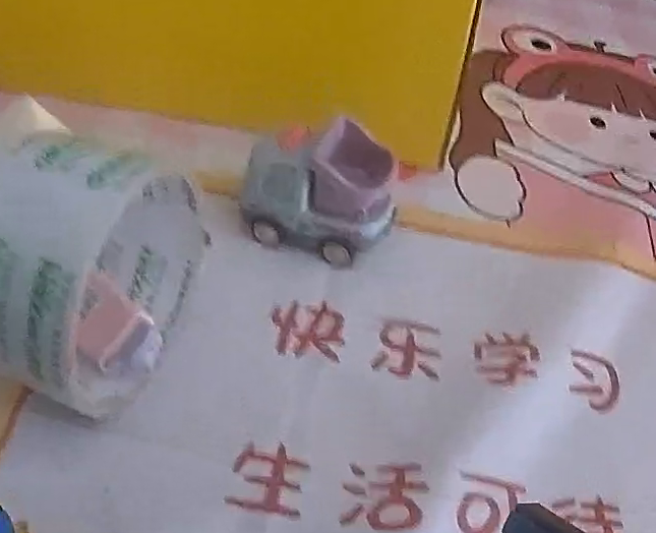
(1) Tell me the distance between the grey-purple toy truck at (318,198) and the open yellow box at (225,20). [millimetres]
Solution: Approximately 94 mm.
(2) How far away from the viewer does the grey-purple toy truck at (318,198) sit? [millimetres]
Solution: That's 290 mm.
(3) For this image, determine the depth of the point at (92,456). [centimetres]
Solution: Estimated at 23.3 cm.
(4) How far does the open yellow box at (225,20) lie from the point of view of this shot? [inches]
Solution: That's 12.4 in.
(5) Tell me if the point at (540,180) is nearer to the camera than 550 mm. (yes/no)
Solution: yes
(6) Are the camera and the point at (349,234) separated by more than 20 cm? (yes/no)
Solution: yes
